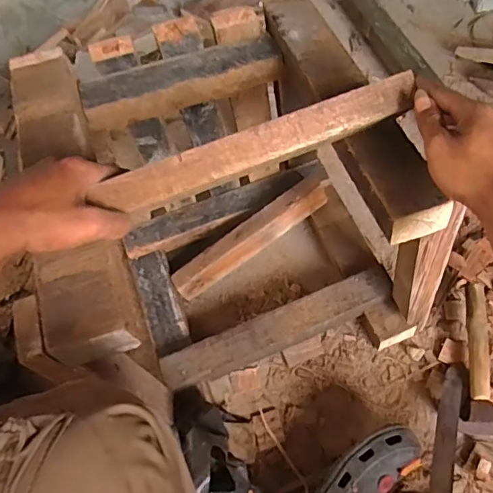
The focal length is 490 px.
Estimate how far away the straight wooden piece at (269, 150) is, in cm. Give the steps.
Endpoints: (101, 205), (414, 86)
Physical size ≈ 29.2 cm
Size in the image = √((414 − 101)² + (205 − 86)²) = 335 px
Depth = focal length × physical size ÷ size in the image = 490 × 29.2 ÷ 335 = 42.7 cm
